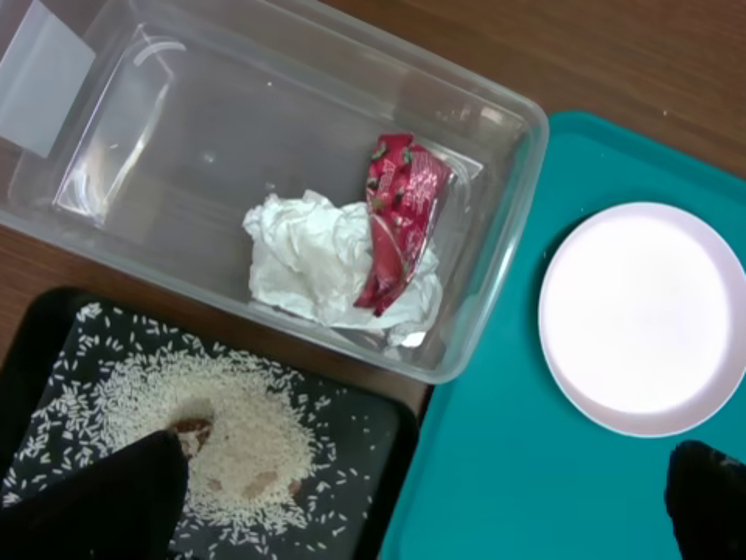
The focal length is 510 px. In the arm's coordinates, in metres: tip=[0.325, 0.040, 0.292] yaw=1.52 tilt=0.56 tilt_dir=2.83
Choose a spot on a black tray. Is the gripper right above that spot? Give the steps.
Black tray: pixel (362, 419)
Going straight down, the gripper lands at: (368, 364)
Offset right in the image ≈ -0.001 m
Offset up in the image ≈ -0.046 m
Image right, in the arm's axes = (cos(yaw), sin(yaw)) = (cos(1.52), sin(1.52)) = (0.051, 0.999)
Image up, in the arm's axes = (-sin(yaw), cos(yaw)) = (-0.999, 0.051)
Move = offset right × image right + offset up × image up = -0.001 × (0.051, 0.999) + (-0.046) × (-0.999, 0.051) = (0.046, -0.003) m
Goal = tip + move = (0.325, 0.040) + (0.046, -0.003) = (0.371, 0.037) m
Length of the move = √(0.046² + (-0.003)²) = 0.046 m
Lined up (within 0.02 m)? 0.046 ≥ 0.02, so no
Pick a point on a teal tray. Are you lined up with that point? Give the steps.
Teal tray: pixel (532, 487)
Going straight down, the gripper lands at: (368, 364)
Offset right in the image ≈ 0.133 m
Offset up in the image ≈ -0.101 m
Image right, in the arm's axes = (cos(yaw), sin(yaw)) = (cos(1.52), sin(1.52)) = (0.051, 0.999)
Image up, in the arm's axes = (-sin(yaw), cos(yaw)) = (-0.999, 0.051)
Move = offset right × image right + offset up × image up = 0.133 × (0.051, 0.999) + (-0.101) × (-0.999, 0.051) = (0.108, 0.128) m
Goal = tip + move = (0.325, 0.040) + (0.108, 0.128) = (0.433, 0.168) m
Length of the move = √(0.108² + 0.128²) = 0.167 m
Lined up (within 0.02 m)? 0.167 ≥ 0.02, so no
